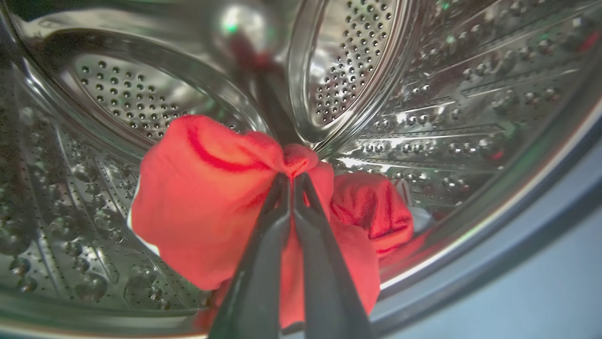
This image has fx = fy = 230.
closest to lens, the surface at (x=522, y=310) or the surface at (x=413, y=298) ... the surface at (x=522, y=310)
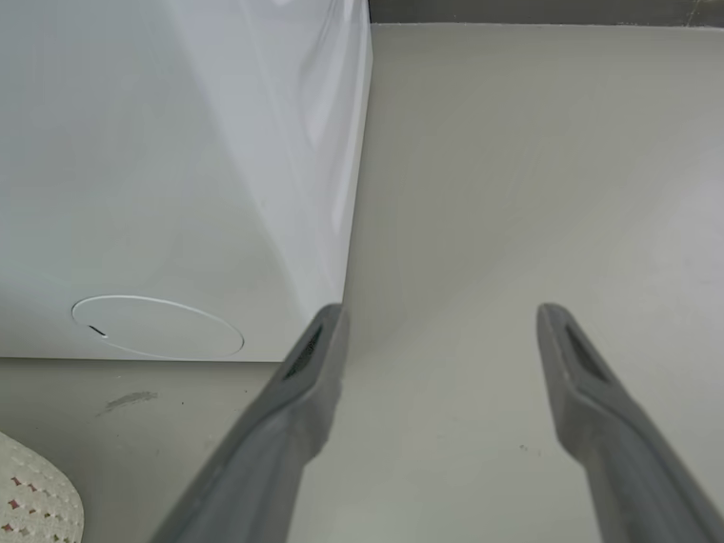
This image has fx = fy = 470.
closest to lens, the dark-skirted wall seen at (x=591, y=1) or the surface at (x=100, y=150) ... the surface at (x=100, y=150)
